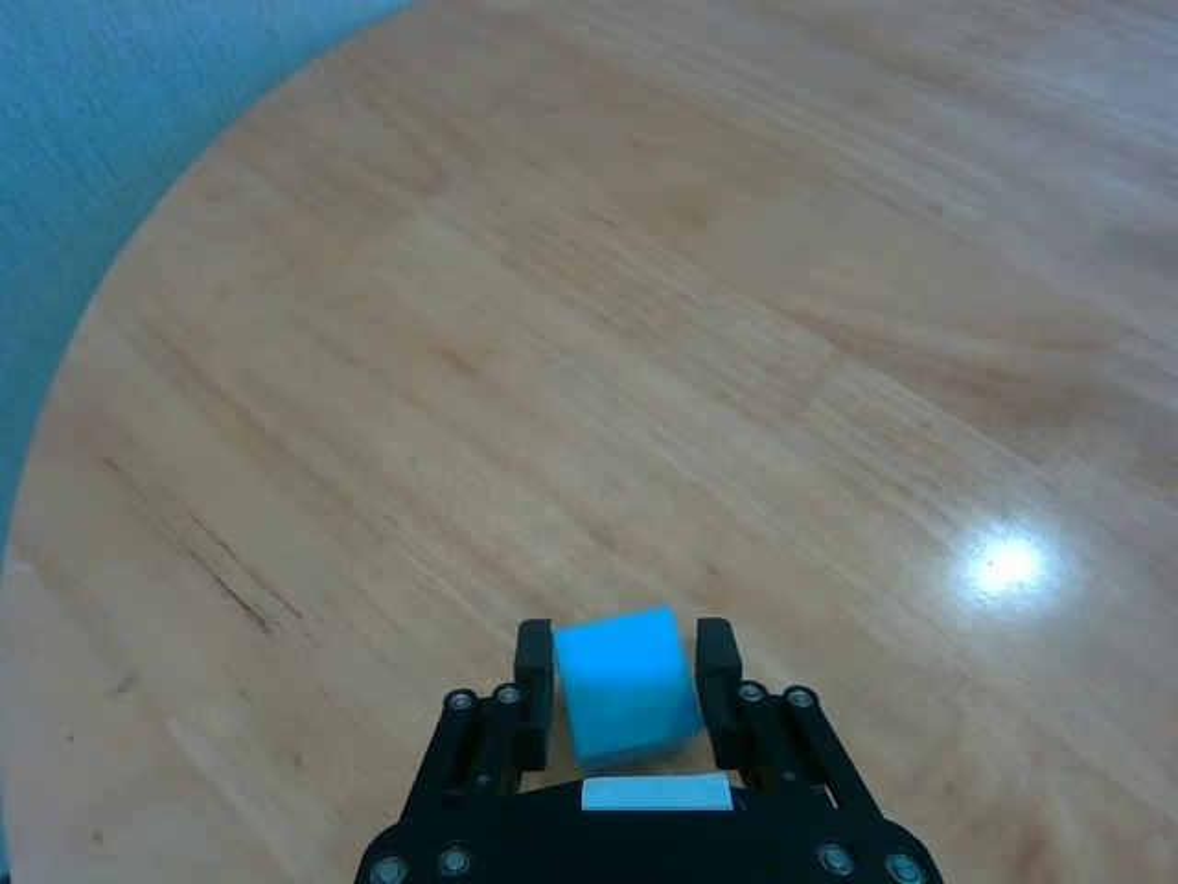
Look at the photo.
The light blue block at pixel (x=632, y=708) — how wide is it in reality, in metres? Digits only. 0.029
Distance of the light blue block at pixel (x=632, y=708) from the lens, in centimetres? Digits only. 16.6
